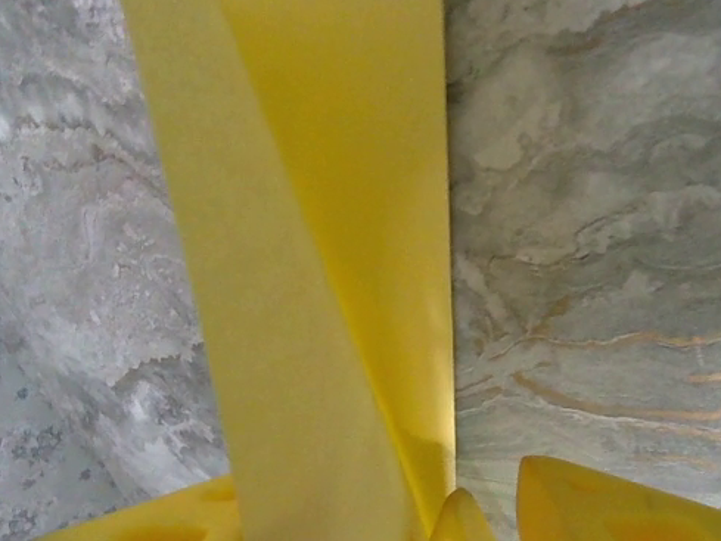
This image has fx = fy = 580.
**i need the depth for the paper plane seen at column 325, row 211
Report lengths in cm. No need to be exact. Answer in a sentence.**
Its depth is about 13 centimeters.

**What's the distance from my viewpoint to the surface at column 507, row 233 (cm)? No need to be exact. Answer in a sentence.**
That's 11 centimeters.

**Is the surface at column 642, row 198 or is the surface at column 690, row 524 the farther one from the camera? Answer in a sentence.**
I think the surface at column 642, row 198.

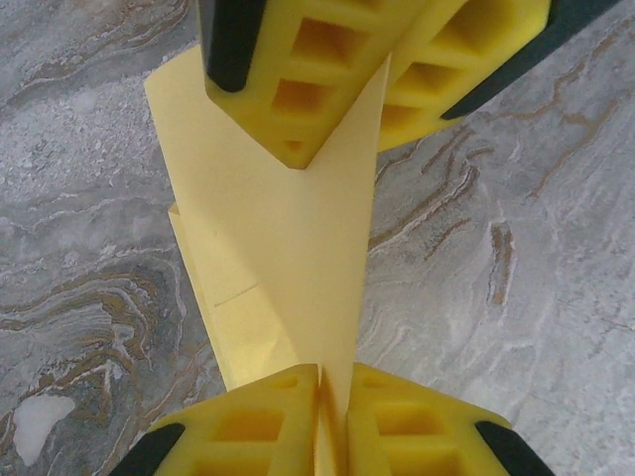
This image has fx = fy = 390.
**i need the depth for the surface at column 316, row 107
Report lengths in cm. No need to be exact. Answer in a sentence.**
Its depth is about 7 centimeters.

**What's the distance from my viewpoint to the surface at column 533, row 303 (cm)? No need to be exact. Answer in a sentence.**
That's 10 centimeters.

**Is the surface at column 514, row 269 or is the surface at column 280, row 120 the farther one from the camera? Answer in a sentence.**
I think the surface at column 514, row 269.

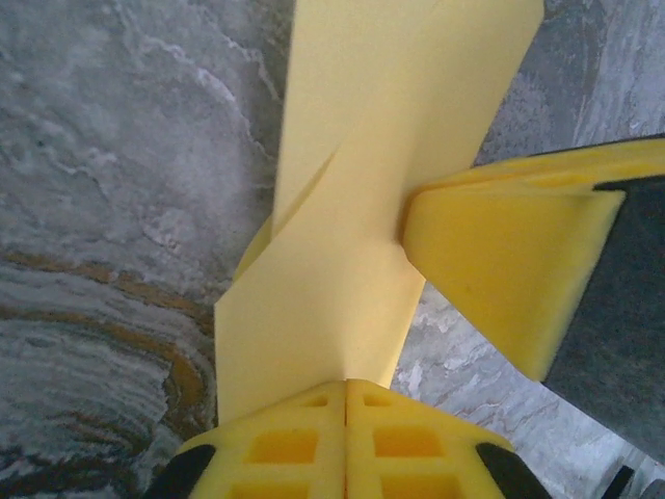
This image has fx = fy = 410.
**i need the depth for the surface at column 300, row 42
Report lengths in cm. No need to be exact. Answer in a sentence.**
Its depth is about 7 centimeters.

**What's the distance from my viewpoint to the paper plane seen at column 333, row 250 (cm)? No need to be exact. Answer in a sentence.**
That's 8 centimeters.

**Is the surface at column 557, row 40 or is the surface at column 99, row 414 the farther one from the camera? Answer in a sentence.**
I think the surface at column 557, row 40.

